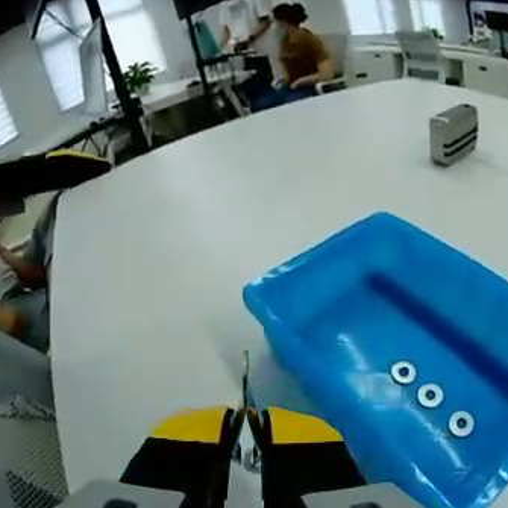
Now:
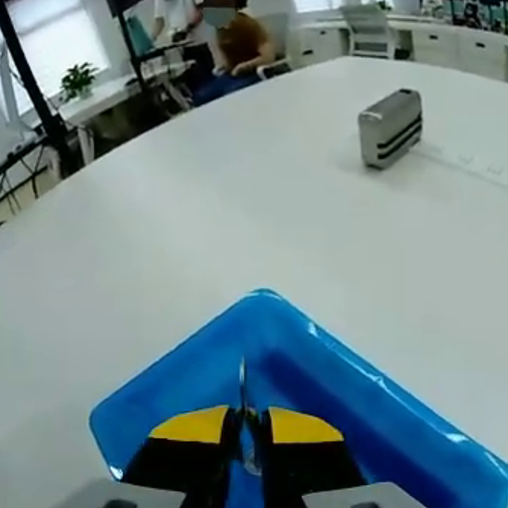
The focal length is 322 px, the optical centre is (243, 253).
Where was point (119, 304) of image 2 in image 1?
[223, 245]
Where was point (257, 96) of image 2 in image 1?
[327, 103]
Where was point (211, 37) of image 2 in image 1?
[273, 49]
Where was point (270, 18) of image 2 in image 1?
[328, 37]
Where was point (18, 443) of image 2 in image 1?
[105, 362]
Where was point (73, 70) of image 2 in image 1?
[133, 67]
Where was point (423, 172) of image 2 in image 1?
[479, 172]
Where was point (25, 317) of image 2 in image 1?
[114, 257]
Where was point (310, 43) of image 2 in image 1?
[363, 65]
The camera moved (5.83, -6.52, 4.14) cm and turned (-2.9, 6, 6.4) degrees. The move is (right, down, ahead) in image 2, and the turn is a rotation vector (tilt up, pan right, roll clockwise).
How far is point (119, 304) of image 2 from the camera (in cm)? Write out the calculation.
Same point in image 1: (223, 245)
Lens distortion: too large to triangulate
Estimated depth ~ 27.3 cm
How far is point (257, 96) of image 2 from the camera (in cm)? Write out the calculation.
Same point in image 1: (327, 103)
Lens distortion: too large to triangulate
Estimated depth ~ 67.2 cm
